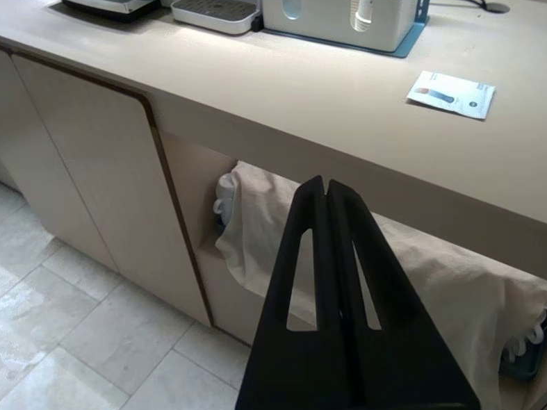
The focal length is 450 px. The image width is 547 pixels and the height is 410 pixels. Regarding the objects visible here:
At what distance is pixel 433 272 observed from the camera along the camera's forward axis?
870mm

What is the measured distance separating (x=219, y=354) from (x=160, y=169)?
66.5 cm

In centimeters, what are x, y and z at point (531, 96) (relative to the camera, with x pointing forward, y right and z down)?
(71.7, 41.5, -17.4)

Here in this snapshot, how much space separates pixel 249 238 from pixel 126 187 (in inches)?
12.63

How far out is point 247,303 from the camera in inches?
45.73

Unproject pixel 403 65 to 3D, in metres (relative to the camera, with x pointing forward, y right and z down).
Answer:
(0.804, 0.231, -0.248)

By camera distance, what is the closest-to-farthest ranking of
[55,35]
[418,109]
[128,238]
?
1. [418,109]
2. [55,35]
3. [128,238]

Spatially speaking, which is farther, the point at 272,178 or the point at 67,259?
the point at 67,259

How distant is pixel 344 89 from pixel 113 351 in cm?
109.6

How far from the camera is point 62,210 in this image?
1.48m

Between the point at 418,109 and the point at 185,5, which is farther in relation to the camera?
the point at 185,5

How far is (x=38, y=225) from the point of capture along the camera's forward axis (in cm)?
179.9

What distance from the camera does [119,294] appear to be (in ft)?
5.03

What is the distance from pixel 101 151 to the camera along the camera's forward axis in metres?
1.05

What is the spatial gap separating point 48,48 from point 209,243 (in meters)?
0.56

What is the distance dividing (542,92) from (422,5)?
0.987 feet

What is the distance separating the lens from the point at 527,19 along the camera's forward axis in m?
0.92

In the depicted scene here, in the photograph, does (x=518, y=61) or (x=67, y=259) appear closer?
(x=518, y=61)

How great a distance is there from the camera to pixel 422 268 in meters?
0.88

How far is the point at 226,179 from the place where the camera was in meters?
1.09

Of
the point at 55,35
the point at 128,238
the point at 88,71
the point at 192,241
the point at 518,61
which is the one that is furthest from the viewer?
the point at 128,238

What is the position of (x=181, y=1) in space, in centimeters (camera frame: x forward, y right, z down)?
(98.1, -19.7, -43.5)

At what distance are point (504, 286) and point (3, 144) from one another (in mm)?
1413
